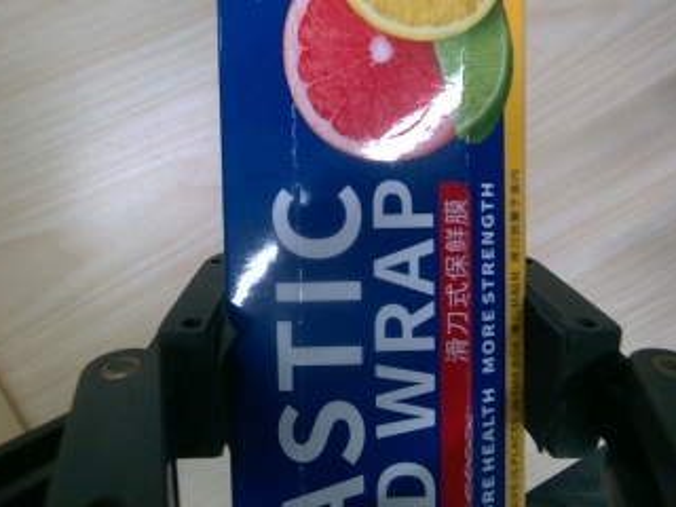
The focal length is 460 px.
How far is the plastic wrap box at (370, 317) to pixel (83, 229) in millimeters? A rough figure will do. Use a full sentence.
As the crow flies, the plastic wrap box at (370, 317) to pixel (83, 229) is 184 mm.

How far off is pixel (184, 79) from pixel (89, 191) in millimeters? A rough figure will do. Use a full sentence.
Measured point to point, pixel (89, 191) and pixel (184, 79) are 70 mm apart.

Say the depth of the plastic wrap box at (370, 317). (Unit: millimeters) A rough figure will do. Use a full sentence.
The plastic wrap box at (370, 317) lies at roughly 82 mm from the camera.

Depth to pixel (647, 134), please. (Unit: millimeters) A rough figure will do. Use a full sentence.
The distance between the camera and pixel (647, 134) comes out to 276 mm.

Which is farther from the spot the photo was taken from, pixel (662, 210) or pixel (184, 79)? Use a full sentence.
Of pixel (662, 210) and pixel (184, 79), the one farther from the camera is pixel (662, 210).

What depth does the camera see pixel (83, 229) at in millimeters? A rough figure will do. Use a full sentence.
The distance between the camera and pixel (83, 229) comes out to 213 mm.

